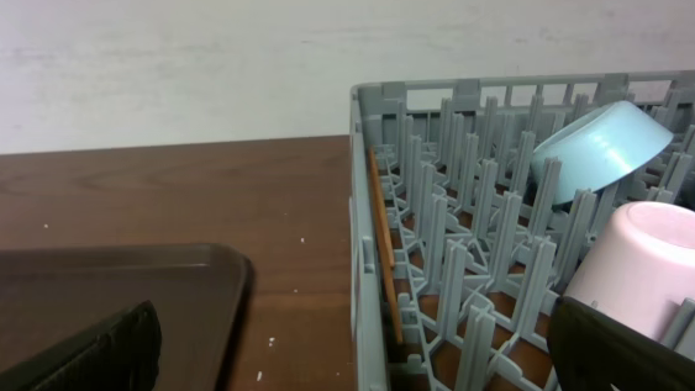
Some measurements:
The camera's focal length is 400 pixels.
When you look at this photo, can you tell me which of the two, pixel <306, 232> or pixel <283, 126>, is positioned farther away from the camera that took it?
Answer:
Pixel <283, 126>.
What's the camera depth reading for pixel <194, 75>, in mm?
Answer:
568 millimetres.
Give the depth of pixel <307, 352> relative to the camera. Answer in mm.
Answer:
291 millimetres.
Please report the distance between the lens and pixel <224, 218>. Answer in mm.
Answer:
441 millimetres.
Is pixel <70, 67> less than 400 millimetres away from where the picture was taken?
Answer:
No.
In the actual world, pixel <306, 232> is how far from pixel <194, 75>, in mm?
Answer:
315 millimetres.
